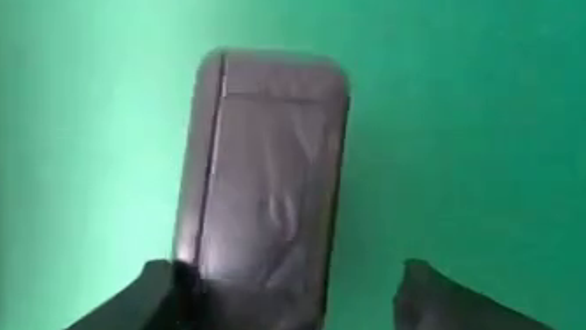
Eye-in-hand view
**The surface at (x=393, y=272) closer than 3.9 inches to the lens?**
No.

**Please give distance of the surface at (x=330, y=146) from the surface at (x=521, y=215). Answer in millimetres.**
110

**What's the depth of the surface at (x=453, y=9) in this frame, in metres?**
0.207

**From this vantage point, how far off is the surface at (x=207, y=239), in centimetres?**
11.0

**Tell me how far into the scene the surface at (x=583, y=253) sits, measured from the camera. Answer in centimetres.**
19.5

